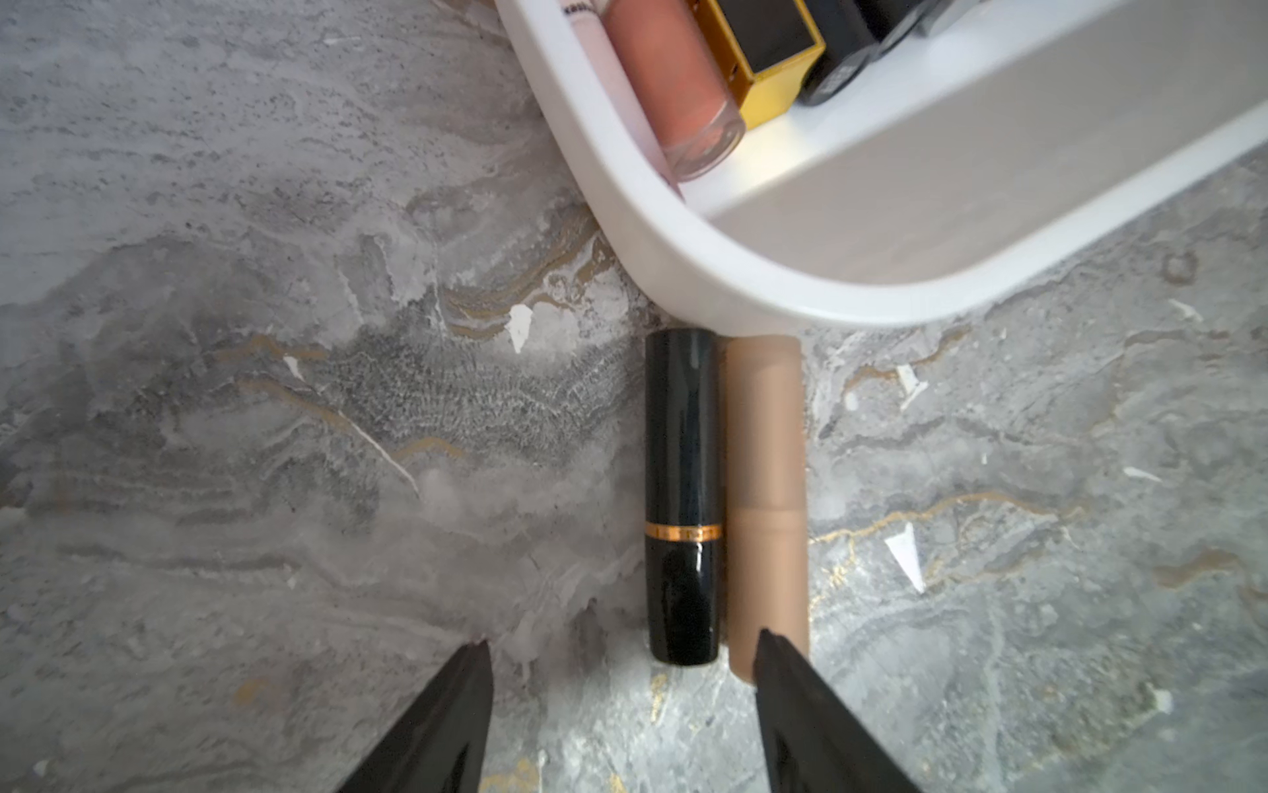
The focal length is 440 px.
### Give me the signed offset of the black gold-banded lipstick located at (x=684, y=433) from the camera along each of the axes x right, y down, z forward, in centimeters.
(1.5, 0.7, 11.1)

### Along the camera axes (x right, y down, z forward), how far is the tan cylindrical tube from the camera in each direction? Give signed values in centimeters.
(3.6, 3.7, 10.9)

